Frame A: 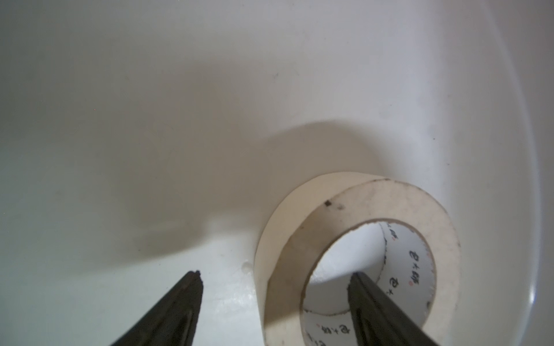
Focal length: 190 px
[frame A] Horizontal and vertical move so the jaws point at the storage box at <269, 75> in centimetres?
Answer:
left by 0 cm, then up by 8 cm
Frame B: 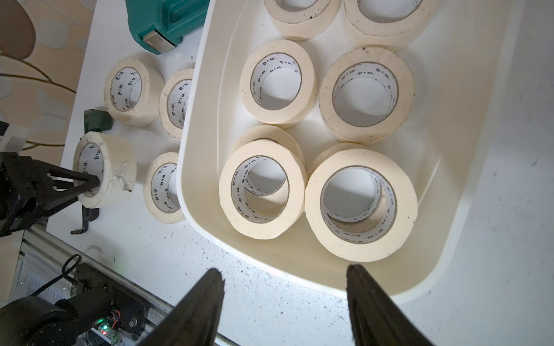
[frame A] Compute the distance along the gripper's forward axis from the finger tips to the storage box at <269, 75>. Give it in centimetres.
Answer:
6 cm
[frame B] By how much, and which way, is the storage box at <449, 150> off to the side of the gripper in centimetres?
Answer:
right by 18 cm
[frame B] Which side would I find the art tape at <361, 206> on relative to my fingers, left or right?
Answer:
right
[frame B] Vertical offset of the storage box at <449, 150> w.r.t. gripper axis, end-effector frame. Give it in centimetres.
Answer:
up by 1 cm
